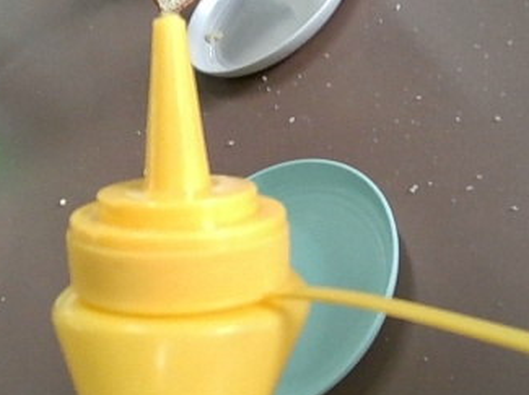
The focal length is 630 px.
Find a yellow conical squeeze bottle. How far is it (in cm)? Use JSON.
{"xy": [174, 329], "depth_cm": 9.3}
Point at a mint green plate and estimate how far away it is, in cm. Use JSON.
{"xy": [342, 221], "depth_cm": 44.0}
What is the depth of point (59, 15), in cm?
102.1
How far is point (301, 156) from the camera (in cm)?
51.1
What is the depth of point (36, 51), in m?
0.999
